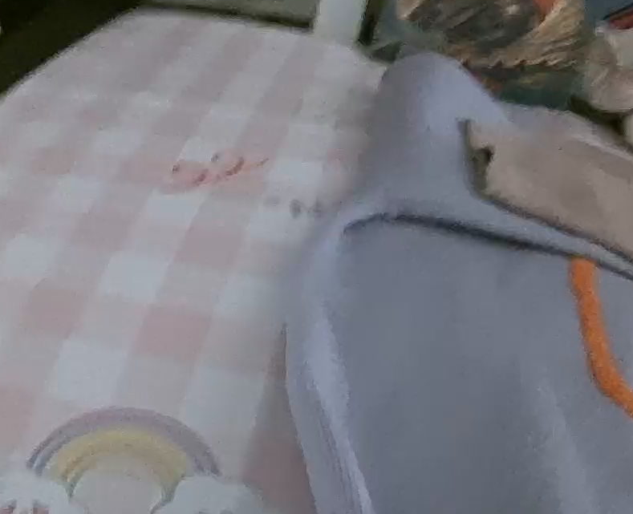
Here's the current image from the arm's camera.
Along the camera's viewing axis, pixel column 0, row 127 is 32.3 cm out.
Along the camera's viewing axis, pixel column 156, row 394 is 19.9 cm out.
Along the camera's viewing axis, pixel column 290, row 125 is 36.3 cm out.
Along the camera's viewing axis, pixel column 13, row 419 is 18.1 cm out.
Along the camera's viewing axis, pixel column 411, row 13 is 45.3 cm out.
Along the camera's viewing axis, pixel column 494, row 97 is 45.6 cm out.
